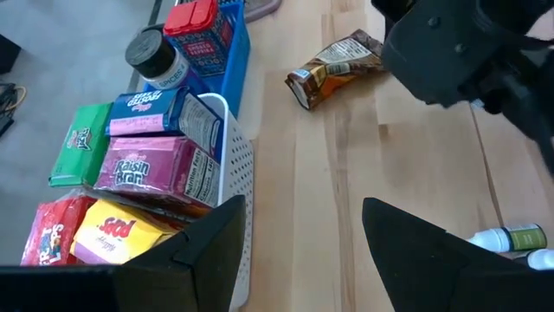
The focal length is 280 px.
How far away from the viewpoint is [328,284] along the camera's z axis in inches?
9.61

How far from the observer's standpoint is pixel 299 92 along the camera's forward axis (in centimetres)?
29.9

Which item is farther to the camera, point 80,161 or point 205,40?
point 205,40

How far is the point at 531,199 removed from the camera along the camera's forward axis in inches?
8.75

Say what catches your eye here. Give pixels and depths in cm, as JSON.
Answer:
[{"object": "white bin", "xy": [235, 185], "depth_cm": 24.4}]

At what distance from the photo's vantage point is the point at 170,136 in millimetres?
208

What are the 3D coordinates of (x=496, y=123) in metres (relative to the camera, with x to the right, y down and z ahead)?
(0.197, -0.032, 0.252)

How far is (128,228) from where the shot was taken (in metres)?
0.172

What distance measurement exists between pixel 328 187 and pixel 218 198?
0.111 m

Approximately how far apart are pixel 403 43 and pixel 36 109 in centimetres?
265.7

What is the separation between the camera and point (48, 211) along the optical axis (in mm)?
202

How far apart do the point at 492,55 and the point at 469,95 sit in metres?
0.020

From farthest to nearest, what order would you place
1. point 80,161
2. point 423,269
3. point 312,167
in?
point 312,167
point 80,161
point 423,269

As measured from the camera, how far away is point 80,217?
0.197 meters

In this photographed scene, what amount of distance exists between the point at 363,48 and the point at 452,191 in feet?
0.605

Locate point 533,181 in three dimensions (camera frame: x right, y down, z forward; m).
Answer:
(0.208, 0.019, 0.227)

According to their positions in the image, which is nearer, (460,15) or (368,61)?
(460,15)

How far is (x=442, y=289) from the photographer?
6.2 cm
